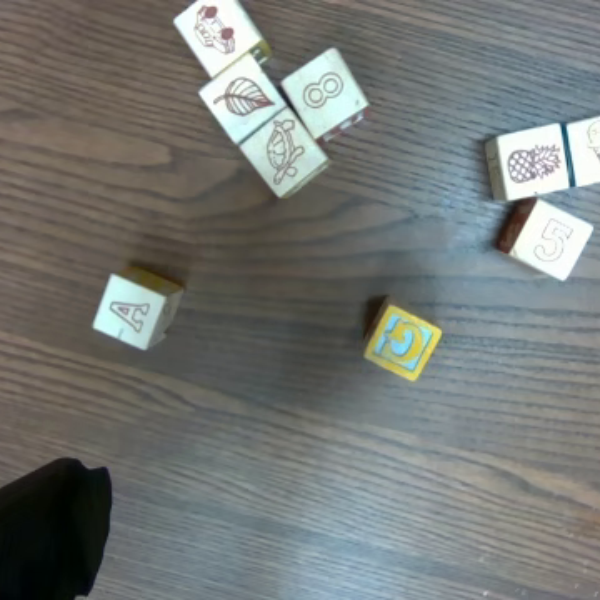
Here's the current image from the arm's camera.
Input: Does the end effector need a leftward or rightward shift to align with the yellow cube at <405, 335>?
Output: Right.
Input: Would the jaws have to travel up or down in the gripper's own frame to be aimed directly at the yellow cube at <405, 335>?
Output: Down.
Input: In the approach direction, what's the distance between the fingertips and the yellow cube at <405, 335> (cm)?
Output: 16.0 cm.
